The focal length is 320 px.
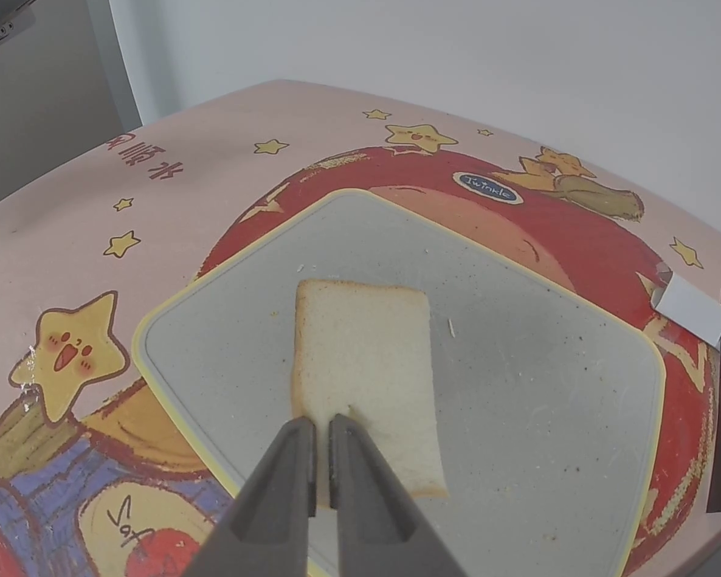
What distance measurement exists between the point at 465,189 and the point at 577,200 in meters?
0.121

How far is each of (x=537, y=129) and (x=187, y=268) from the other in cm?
42.8

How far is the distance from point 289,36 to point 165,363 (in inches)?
22.77

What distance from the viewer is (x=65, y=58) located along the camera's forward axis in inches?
15.09

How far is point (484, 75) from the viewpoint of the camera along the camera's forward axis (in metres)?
0.343

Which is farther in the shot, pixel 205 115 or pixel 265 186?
pixel 205 115

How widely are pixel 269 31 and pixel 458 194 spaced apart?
1.678 feet

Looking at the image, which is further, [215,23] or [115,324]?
[215,23]

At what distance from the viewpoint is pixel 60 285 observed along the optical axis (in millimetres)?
170

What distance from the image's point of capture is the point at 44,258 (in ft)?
0.610

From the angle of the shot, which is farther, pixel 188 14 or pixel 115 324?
pixel 188 14

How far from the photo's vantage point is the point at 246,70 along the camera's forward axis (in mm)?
549

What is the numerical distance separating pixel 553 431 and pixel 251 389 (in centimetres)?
14.5

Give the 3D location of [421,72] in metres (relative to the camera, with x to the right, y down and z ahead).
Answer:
(0.094, -0.304, 0.385)

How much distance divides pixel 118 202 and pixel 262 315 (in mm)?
209

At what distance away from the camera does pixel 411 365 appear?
0.108 metres

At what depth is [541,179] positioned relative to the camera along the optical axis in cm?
29.4

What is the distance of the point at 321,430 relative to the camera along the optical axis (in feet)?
0.295

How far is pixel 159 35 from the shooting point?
0.610 meters

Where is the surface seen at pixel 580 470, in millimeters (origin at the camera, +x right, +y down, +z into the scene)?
(103, 85, 121)

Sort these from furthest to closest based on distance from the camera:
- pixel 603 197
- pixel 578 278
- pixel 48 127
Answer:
pixel 48 127
pixel 603 197
pixel 578 278

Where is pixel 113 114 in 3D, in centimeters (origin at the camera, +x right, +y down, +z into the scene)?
(-58.7, -41.1, 54.7)

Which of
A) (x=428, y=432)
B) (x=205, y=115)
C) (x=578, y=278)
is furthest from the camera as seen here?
(x=205, y=115)
